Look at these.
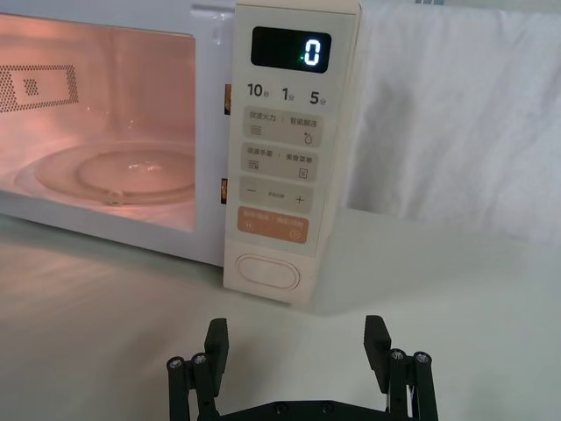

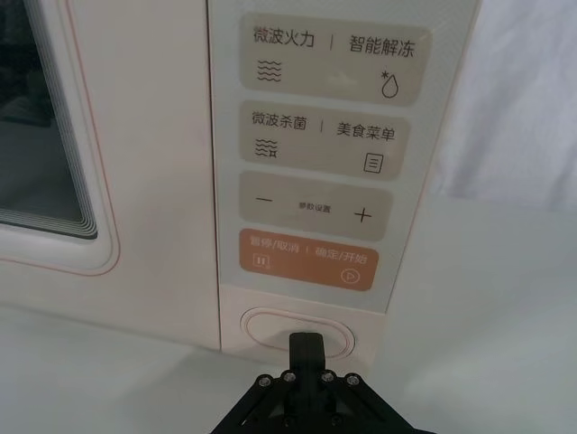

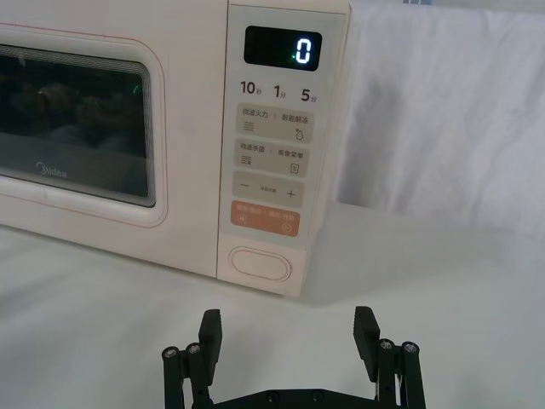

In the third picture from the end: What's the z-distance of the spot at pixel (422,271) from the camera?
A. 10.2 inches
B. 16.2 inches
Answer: B. 16.2 inches
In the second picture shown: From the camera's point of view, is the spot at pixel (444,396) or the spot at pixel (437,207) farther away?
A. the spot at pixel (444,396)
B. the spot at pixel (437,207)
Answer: B. the spot at pixel (437,207)
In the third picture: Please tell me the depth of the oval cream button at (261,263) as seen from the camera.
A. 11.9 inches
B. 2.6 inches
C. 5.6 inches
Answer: A. 11.9 inches
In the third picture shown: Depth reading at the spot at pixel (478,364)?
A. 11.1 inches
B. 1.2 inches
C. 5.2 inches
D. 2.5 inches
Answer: A. 11.1 inches
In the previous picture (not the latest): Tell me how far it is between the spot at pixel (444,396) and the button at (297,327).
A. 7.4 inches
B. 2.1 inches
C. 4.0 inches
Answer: C. 4.0 inches
